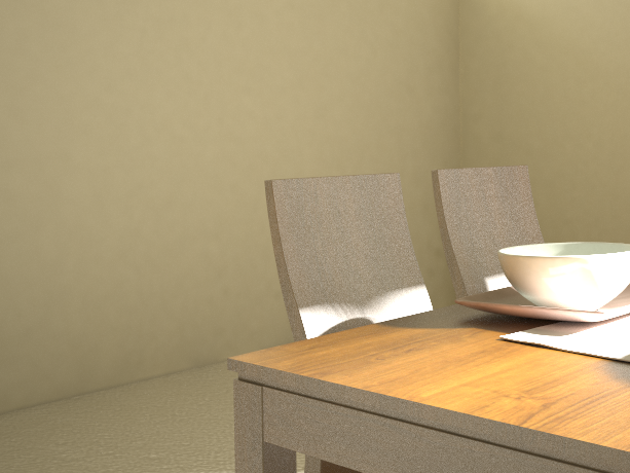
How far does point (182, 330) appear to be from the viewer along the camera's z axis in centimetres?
443

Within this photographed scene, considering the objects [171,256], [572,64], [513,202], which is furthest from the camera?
[572,64]

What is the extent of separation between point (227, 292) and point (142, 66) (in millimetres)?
1186

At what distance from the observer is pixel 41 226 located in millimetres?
3902

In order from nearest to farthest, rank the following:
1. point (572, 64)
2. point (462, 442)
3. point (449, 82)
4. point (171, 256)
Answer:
point (462, 442) < point (171, 256) < point (572, 64) < point (449, 82)

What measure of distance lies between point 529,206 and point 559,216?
3314 mm

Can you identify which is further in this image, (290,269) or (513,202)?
(513,202)

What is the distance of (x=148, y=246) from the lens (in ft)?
14.0

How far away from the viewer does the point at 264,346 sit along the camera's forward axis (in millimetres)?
4796

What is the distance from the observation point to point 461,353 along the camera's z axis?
124cm

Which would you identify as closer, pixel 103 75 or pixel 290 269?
pixel 290 269

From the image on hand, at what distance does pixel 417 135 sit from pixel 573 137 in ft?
3.10

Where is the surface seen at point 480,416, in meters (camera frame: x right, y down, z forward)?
(0.17, 0.19, 0.96)

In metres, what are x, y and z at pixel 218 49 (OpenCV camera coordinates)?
(-0.47, -0.91, 4.46)

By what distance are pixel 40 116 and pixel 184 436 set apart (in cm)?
145

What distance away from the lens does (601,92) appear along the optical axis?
5.09 m

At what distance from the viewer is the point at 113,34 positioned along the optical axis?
13.3ft

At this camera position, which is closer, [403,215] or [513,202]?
[403,215]

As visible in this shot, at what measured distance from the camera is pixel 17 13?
148 inches

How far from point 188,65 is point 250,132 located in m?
0.49

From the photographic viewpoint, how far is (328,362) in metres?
1.21

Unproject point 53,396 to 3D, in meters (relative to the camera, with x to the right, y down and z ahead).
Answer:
(-1.09, 0.67, 4.00)

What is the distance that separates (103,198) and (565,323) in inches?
118
